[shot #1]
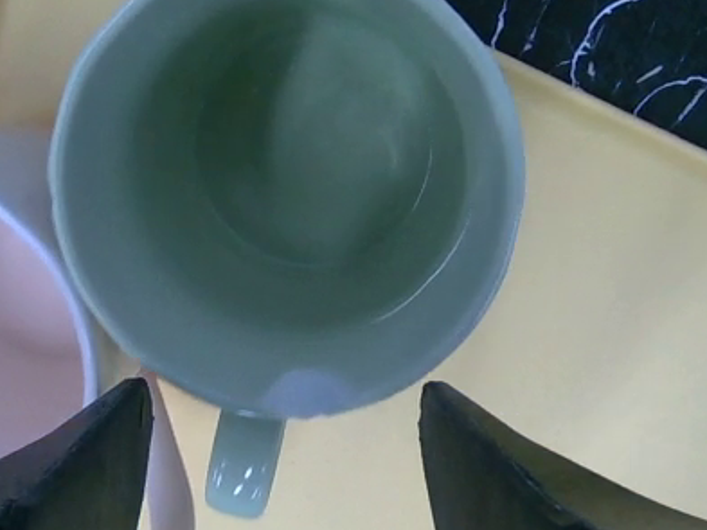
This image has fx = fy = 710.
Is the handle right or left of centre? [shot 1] left
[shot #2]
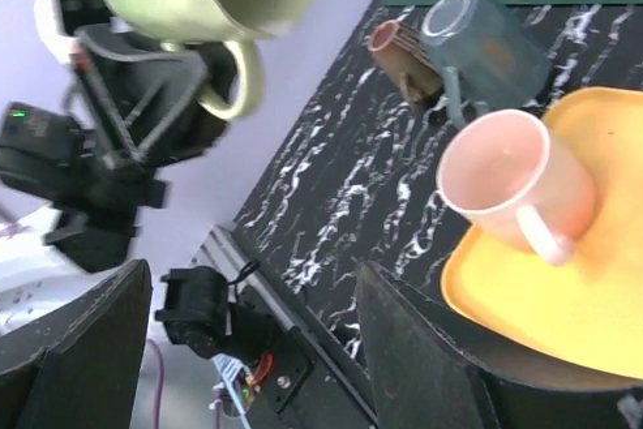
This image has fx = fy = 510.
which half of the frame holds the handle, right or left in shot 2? right
